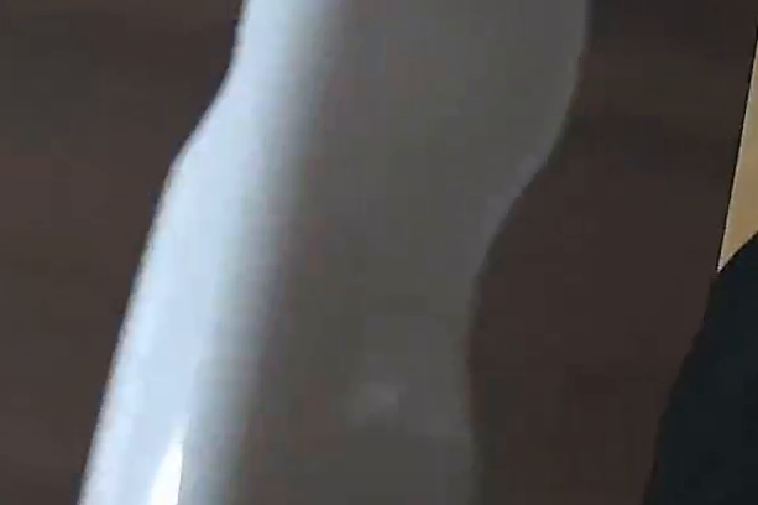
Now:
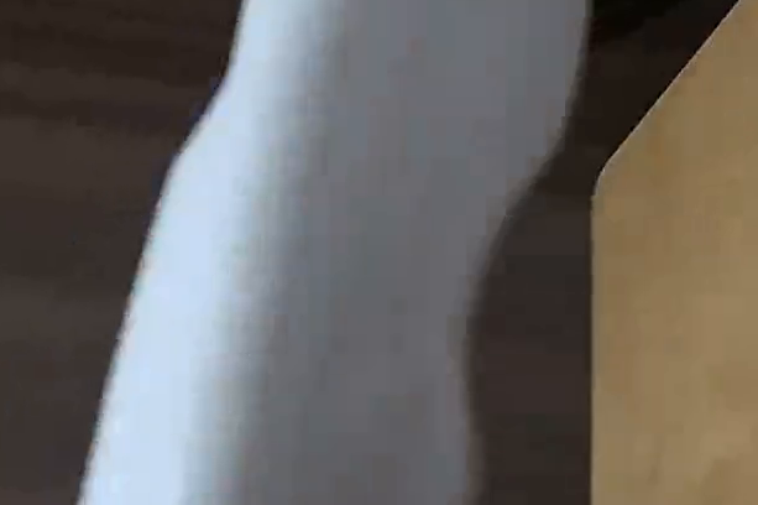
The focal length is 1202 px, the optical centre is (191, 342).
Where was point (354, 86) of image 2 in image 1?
moved
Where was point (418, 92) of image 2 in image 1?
moved
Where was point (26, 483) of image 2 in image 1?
out of view
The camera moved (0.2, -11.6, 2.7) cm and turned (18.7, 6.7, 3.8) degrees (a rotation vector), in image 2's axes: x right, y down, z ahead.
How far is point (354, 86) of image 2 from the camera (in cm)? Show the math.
Same point in image 1: it moved, so can't triangulate
Depth ≈ 8.1 cm
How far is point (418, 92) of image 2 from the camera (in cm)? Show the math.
Same point in image 1: it moved, so can't triangulate
Depth ≈ 8.2 cm
